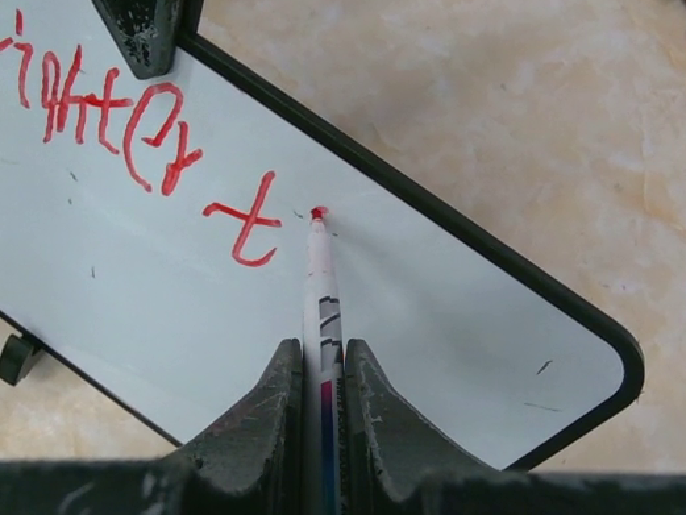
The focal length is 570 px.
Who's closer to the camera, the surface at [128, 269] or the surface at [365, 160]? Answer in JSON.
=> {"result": "surface at [365, 160]"}
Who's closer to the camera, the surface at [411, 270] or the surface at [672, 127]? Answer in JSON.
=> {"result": "surface at [411, 270]"}
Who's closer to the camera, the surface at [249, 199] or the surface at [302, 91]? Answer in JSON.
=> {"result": "surface at [249, 199]"}
